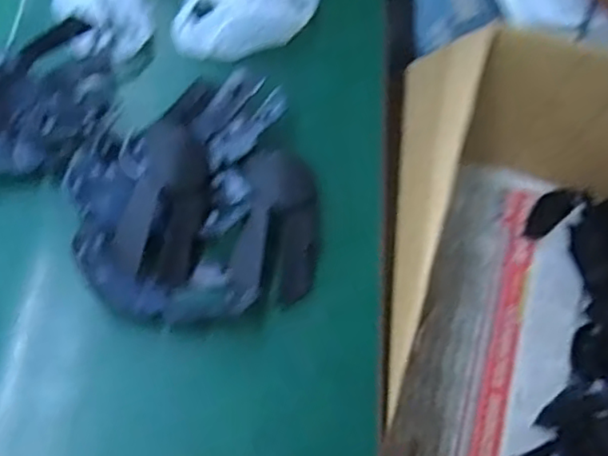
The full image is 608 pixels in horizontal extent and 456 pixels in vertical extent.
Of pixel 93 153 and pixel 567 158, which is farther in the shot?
pixel 567 158

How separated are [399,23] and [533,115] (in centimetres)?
18.6

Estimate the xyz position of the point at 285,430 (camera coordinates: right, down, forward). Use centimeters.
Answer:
(-1.2, 12.4, 39.1)

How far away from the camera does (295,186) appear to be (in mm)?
439

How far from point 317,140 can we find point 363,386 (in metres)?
0.181

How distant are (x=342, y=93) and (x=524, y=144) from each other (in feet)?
0.953

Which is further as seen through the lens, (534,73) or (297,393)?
(534,73)

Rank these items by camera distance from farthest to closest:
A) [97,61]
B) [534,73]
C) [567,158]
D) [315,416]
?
[567,158] > [534,73] > [97,61] > [315,416]

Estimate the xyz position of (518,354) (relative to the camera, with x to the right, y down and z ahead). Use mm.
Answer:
(207, 125, 663)

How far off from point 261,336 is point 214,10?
26.2 centimetres

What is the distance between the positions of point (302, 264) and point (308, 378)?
2.88 inches

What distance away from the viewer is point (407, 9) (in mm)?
759

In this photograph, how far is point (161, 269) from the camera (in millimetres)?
408

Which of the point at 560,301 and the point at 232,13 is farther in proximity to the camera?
the point at 560,301

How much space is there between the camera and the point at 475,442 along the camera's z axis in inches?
24.34

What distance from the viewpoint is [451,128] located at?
54.6 cm

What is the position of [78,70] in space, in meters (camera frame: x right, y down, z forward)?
(-0.171, -0.120, 0.471)

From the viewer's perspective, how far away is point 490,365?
657 mm

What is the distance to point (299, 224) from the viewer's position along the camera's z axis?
427 mm

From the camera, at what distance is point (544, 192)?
2.389 ft

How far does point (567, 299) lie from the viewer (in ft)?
2.265

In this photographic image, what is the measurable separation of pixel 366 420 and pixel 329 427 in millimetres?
23

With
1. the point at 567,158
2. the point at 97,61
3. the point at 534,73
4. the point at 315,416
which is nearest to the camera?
the point at 315,416
